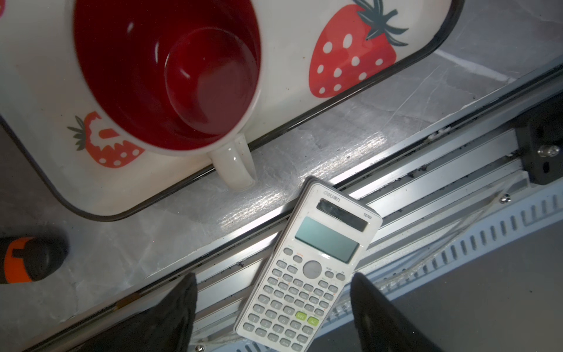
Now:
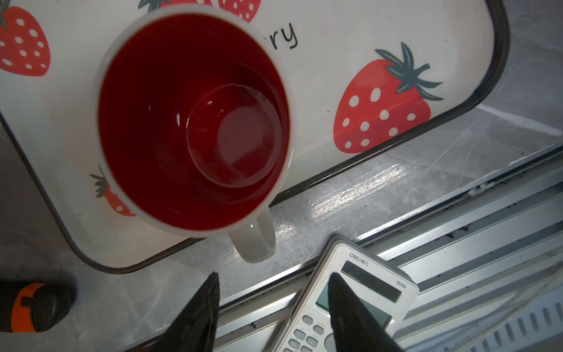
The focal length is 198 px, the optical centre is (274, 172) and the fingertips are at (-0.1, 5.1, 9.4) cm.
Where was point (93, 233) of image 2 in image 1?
[79, 185]
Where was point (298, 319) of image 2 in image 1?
[280, 252]
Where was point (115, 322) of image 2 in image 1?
[110, 270]
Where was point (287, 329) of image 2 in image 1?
[270, 262]
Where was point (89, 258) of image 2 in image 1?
[76, 208]
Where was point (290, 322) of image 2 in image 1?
[273, 255]
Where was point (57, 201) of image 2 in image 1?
[36, 153]
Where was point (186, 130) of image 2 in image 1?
[164, 67]
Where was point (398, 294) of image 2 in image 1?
[365, 224]
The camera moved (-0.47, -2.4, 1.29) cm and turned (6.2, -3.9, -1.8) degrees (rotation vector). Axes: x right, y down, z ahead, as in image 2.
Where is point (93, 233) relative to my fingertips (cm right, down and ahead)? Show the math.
Match in image 1: (79, 185)
Lens distortion: small, but non-square pixels can throw off triangulation
Depth by eye ≈ 16.9 cm
Right of the camera ≈ -15.5 cm
Down from the camera ≈ 4.9 cm
From the fingertips = (right, down, depth) - fingertips = (-15.5, 4.9, 16.9) - (-0.1, 5.1, 9.4) = (-15.4, -0.2, 7.5) cm
Between the fingers? no
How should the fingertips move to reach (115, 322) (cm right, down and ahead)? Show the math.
Match in image 1: (110, 270)
Lens distortion: small
Without the rotation = (110, 270) rotated by (-6.2, 3.9, 1.8) degrees = (120, 287)
Parallax in y = 287 - 322 = -35 px
Pixels from centre = 287 - 172 = 115 px
Depth = (focal length * move down - pixels from centre * move ahead) / parallax = (198 * (-2.4) - 115 * 1.29) / (-35) = (-475.2 - 148.35) / (-35) = -623.55 / (-35) = 17.8 cm
Right of the camera ≈ -14.4 cm
Down from the camera ≈ 12.7 cm
From the fingertips = (right, down, depth) - fingertips = (-14.4, 12.7, 17.8) - (-0.1, 5.1, 9.4) = (-14.3, 7.6, 8.4) cm
Between the fingers? no
